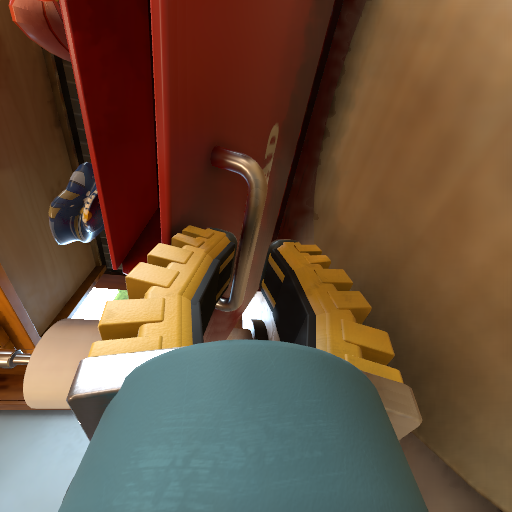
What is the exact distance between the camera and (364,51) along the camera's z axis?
0.14 metres

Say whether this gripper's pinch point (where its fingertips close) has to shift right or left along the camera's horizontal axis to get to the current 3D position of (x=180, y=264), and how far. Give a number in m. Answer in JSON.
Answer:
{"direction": "left", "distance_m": 0.024}

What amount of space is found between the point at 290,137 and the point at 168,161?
7.23 inches

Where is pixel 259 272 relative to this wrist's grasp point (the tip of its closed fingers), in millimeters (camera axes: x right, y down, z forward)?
(9, 17, 237)

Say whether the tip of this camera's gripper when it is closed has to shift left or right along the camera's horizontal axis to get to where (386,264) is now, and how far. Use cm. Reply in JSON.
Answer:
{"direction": "right", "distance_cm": 6.1}

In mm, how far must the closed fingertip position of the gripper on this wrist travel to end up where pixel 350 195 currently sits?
77

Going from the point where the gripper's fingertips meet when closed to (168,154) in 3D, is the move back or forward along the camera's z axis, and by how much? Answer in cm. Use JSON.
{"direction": "back", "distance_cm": 2.9}

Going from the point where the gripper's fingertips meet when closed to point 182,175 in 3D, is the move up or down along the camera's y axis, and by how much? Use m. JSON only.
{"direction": "up", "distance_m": 0.042}

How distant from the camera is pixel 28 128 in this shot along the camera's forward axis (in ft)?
1.29

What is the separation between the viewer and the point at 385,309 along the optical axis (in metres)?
0.10

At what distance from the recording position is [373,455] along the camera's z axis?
0.116 feet

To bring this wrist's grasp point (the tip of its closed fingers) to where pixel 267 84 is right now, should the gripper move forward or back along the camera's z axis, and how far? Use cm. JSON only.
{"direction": "forward", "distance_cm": 2.7}

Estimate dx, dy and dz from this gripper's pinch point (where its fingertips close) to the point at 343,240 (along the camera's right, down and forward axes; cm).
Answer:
(5.6, -1.7, 2.4)

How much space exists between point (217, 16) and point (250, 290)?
0.952ft

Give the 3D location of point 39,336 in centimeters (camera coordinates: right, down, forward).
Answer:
(-41.1, 15.3, 44.5)

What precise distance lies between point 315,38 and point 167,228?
21.3cm

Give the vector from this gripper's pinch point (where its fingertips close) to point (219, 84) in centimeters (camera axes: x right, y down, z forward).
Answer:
(-1.2, -8.2, -1.6)

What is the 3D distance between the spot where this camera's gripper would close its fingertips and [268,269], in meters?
0.01

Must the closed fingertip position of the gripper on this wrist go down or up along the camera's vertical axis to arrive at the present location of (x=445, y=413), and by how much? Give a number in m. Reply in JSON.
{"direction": "down", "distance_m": 0.041}

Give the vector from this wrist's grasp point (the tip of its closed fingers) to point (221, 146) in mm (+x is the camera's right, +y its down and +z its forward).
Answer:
(-14, -65, 4)
